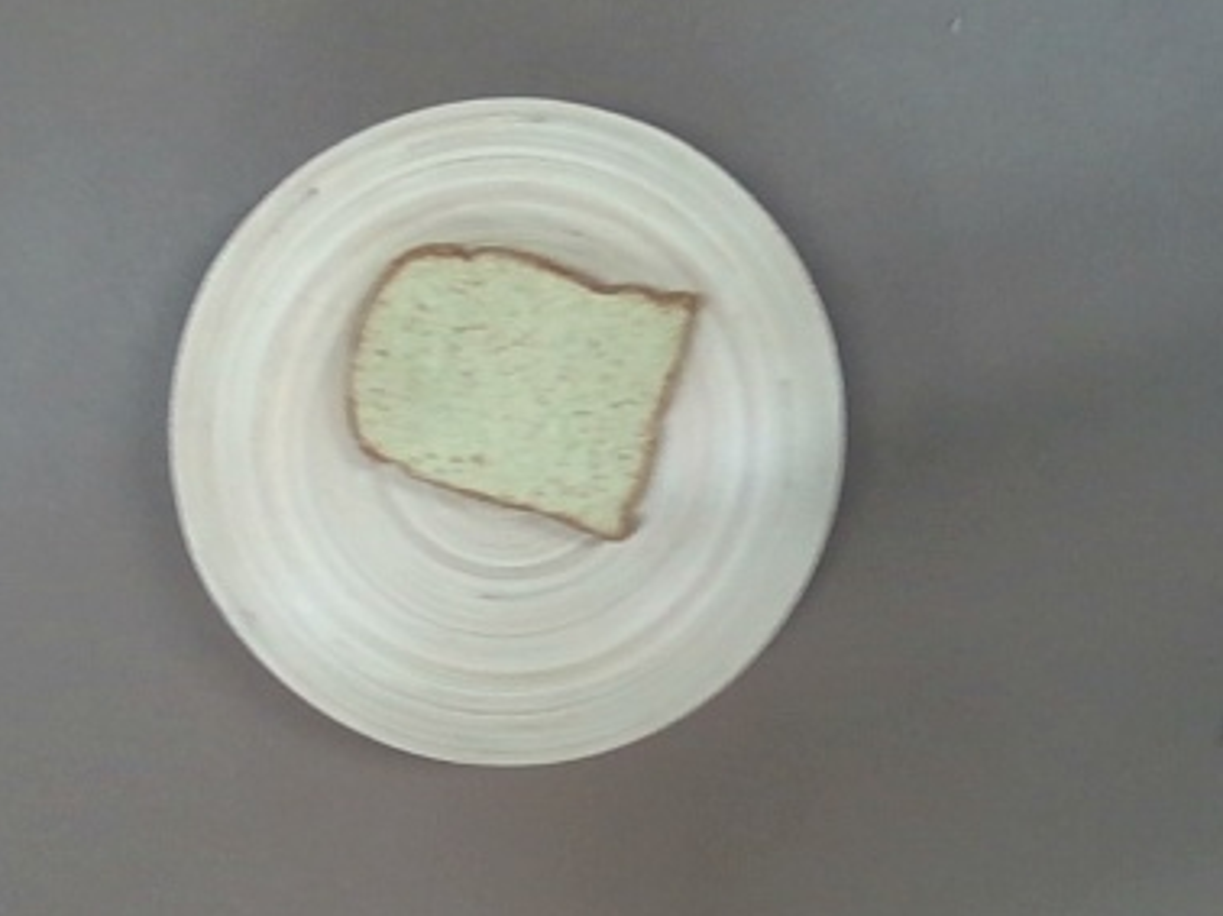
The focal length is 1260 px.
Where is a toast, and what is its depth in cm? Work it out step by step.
Location: (522, 390)
Endpoints: (358, 327), (661, 420)
Span in the image = √((661 - 358)² + (420 - 327)²) = 317 px
True span ≈ 14.3 cm
Distance from the camera = focal length · true span / span in the image = 1260 · 14.3 / 317 = 56.8 cm
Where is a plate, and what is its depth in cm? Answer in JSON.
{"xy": [302, 542], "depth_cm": 59.3}
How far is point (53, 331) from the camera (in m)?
0.593
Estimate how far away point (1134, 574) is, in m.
0.627
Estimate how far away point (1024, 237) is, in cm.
59.4
